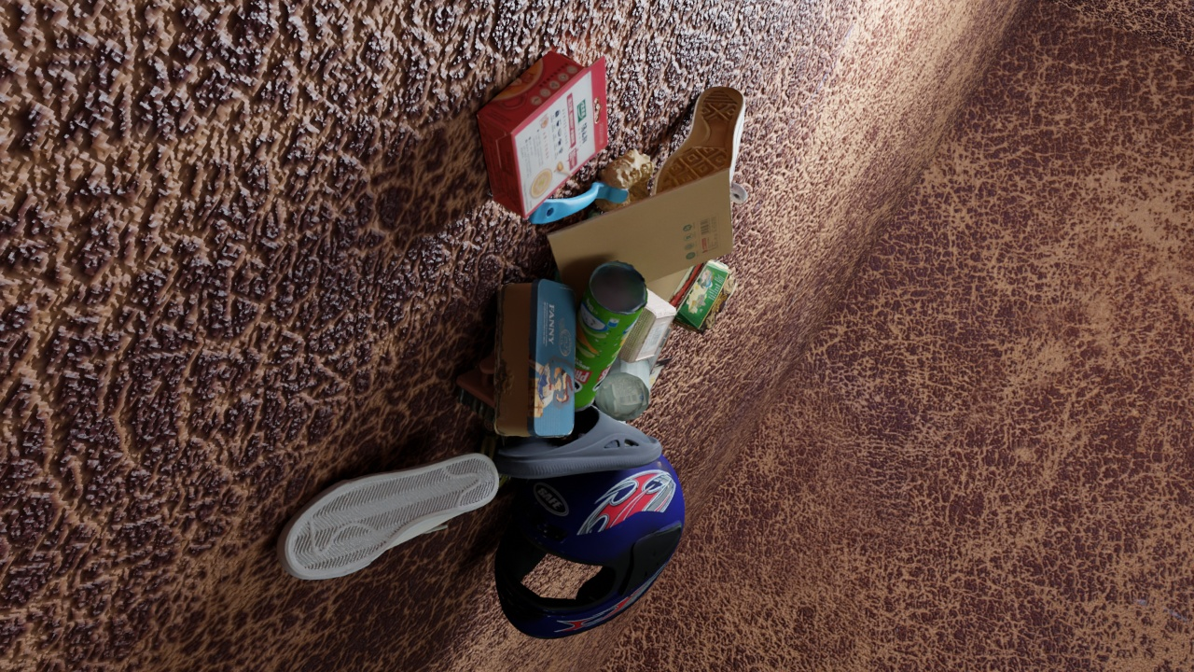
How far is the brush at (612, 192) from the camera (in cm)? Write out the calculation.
Edges: (532, 224), (649, 156)
True span parallel to the image plane ≈ 14.7 cm
Span in pixels = sqrt((649 - 532)^2 + (224 - 156)^2) = 135 px
Focal length ≈ 860 px
Distance = focal length * true span / span in pixels = 860 * 14.7 / 135 = 93.6 cm
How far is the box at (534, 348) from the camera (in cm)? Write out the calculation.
Edges: (542, 279), (540, 437)
True span parallel to the image plane ≈ 17.3 cm
Span in pixels = sqrt((542 - 540)^2 + (437 - 279)^2) = 158 px
Distance = focal length * true span / span in pixels = 860 * 17.3 / 158 = 94.2 cm
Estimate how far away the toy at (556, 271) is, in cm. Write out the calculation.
Edges: (595, 206), (553, 278)
True span parallel to the image plane ≈ 9.9 cm
Span in pixels = sqrt((595 - 553)^2 + (278 - 206)^2) = 83 px
Distance = focal length * true span / span in pixels = 860 * 9.9 / 83 = 102.6 cm
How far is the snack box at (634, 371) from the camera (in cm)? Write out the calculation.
Edges: (598, 408), (673, 358)
True span parallel to the image plane ≈ 14.9 cm
Span in pixels = sqrt((673 - 598)^2 + (408 - 358)^2) = 90 px
Distance = focal length * true span / span in pixels = 860 * 14.9 / 90 = 142.4 cm
